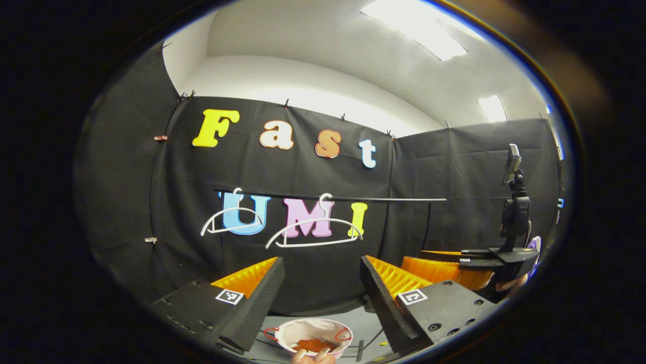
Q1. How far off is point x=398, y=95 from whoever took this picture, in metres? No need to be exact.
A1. Maybe 2.10 m.

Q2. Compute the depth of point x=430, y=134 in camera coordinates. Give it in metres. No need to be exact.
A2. 1.11 m from the camera.

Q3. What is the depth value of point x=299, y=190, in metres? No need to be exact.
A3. Estimated at 1.06 m.

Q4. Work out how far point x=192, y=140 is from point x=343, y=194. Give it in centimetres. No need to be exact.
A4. Looks like 121 cm.

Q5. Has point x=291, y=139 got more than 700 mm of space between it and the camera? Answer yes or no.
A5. Yes.

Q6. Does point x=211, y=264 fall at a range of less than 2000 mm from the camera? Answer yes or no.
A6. Yes.

